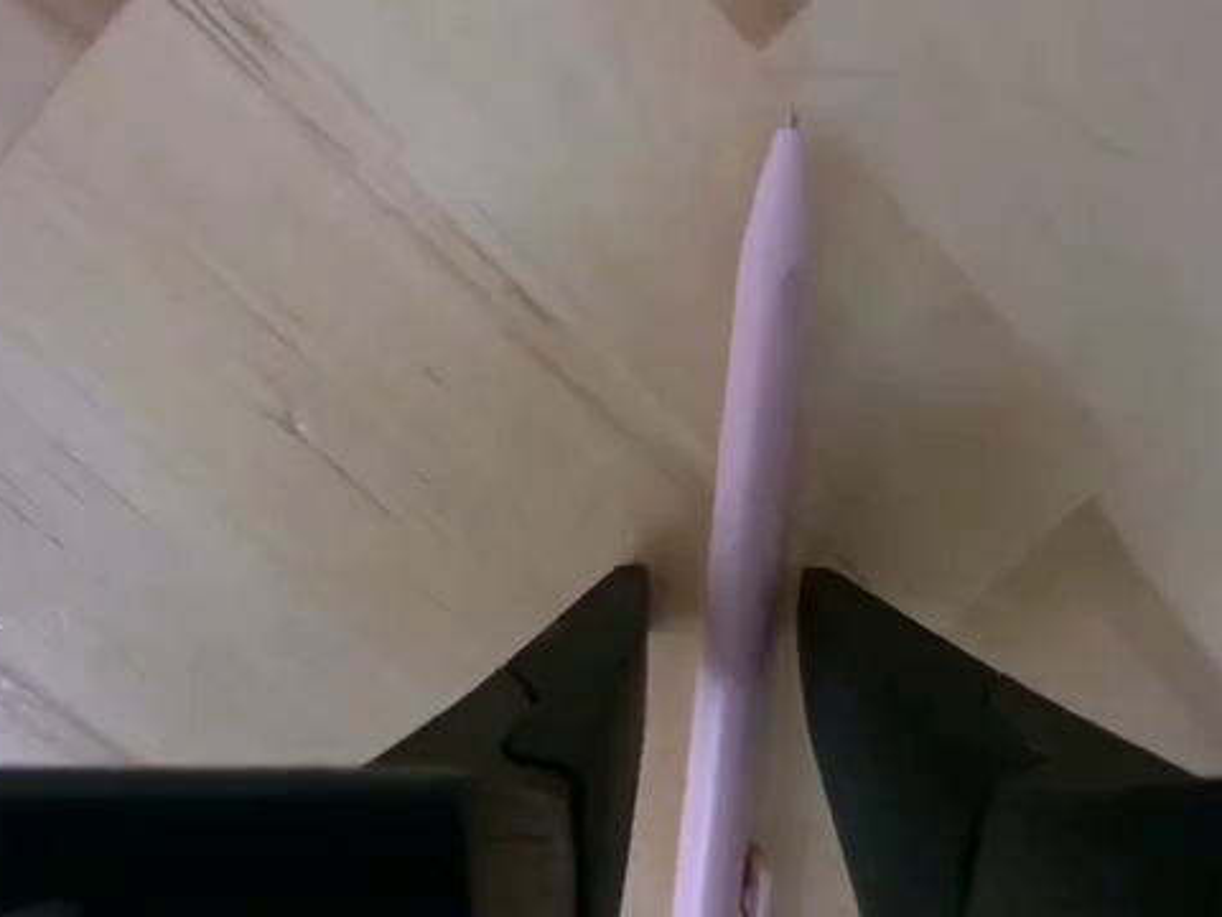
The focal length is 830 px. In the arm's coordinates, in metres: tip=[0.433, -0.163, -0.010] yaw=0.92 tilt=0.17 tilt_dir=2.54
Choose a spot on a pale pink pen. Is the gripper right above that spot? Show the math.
Pale pink pen: at (770, 294)
Where the gripper would land: (735, 609)
Gap right in the picture: about 0.003 m
Gap up in the picture: about 0.040 m
Picture right, in the arm's axes = (cos(yaw), sin(yaw)) = (cos(0.92), sin(0.92)) = (0.606, 0.796)
Picture up, in the arm's axes = (-sin(yaw), cos(yaw)) = (-0.796, 0.606)
Move = gap right * picture right + gap up * picture up = 0.003 * (0.606, 0.796) + 0.040 * (-0.796, 0.606) = (-0.030, 0.027) m
Goal = tip + move = (0.433, -0.163) + (-0.030, 0.027) = (0.403, -0.136) m
Length of the move = sqrt((-0.030)^2 + 0.027^2) = 0.040 m
Lined up (within 0.02 m)? 0.040 >= 0.02, so no
